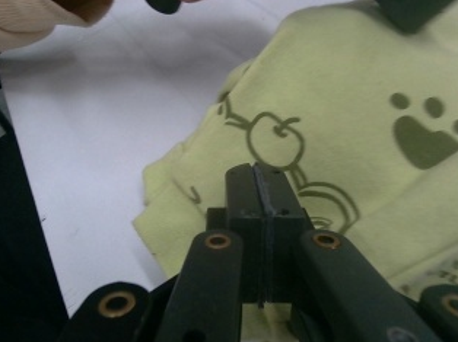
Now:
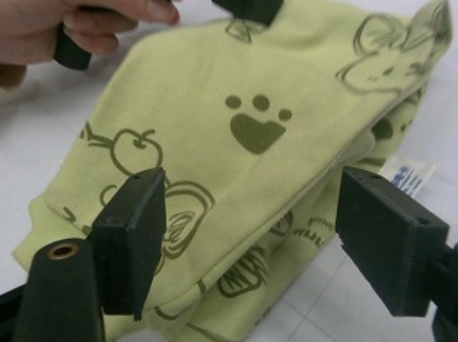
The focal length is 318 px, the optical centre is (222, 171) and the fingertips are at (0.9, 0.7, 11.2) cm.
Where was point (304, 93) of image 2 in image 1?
out of view
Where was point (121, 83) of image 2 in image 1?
[270, 59]
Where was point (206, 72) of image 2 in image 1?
[371, 62]
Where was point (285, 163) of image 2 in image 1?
out of view
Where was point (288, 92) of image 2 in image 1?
out of view
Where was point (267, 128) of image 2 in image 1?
[437, 140]
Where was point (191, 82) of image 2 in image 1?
[352, 72]
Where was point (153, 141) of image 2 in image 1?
[297, 131]
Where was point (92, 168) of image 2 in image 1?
[225, 149]
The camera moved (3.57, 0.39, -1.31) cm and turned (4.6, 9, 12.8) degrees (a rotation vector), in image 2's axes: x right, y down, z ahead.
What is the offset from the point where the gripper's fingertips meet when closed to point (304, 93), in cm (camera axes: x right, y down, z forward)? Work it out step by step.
Match in image 1: out of view, so can't triangulate
Depth ≈ 13.8 cm
Right of the camera = (x - centre x) × depth / focal length = (304 - 222) × 13.8 / 318 = 3.6 cm
Down from the camera = (y - centre y) × depth / focal length = (93 - 171) × 13.8 / 318 = -3.4 cm
Offset = (right, down, depth) - fingertips = (3.6, -3.4, 13.8) - (0.9, 0.7, 11.2) = (2.7, -4.1, 2.6) cm
If I closed now, would that point be between the fingertips? no
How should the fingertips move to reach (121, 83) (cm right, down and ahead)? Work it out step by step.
Match in image 1: (270, 59)
Lens distortion: small
Corrected for the turn = (270, 59) rotated by (-4.6, -9, -12.8) degrees = (197, 85)
Parallax in x = 197 - 121 = 76 px
Pixels from centre = 197 - 222 = -25 px
Depth = (focal length × move right - pixels from centre × move ahead) / parallax = (318 × 3.57 - (-25) × (-1.31)) / 76 = (1135.26 - 32.75) / 76 = 1102.51 / 76 = 14.5 cm
Right of the camera = (x - centre x) × depth / focal length = (121 - 222) × 14.5 / 318 = -4.6 cm
Down from the camera = (y - centre y) × depth / focal length = (83 - 171) × 14.5 / 318 = -4.0 cm
Offset = (right, down, depth) - fingertips = (-4.6, -4.0, 14.5) - (0.9, 0.7, 11.2) = (-5.5, -4.7, 3.3) cm
If I closed now, would that point be between the fingertips? no
